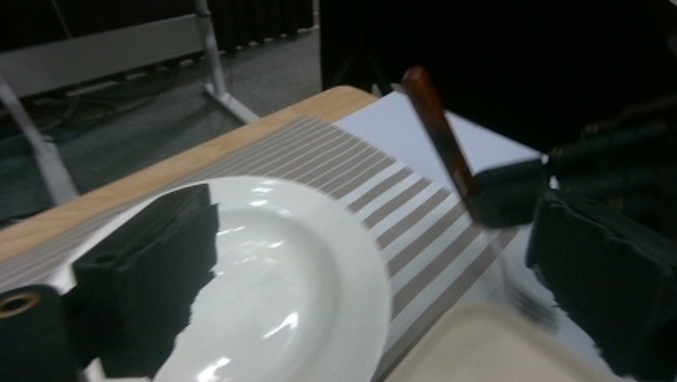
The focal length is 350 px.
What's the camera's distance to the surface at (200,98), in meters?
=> Approx. 1.76 meters
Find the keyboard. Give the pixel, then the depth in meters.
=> Can't see any keyboard
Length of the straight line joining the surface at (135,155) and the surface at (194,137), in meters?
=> Approx. 0.24 meters
